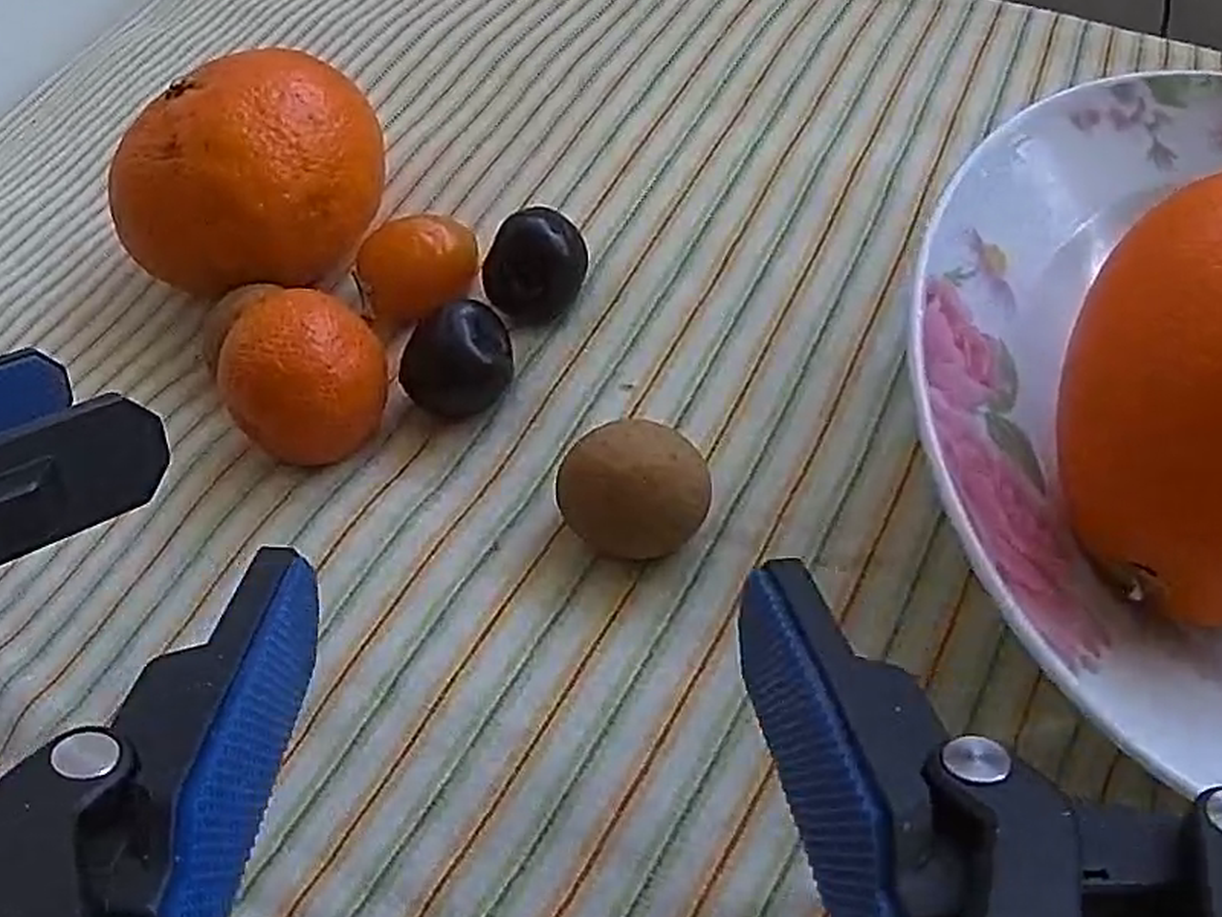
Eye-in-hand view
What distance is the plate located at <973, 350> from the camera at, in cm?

15.2 centimeters

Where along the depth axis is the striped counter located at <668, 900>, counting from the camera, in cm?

12.4 centimeters

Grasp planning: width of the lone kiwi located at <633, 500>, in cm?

2.7 centimeters

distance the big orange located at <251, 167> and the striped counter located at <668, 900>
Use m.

0.175 meters

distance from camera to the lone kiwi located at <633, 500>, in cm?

16.1 centimeters

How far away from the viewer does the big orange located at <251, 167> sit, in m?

0.211 meters

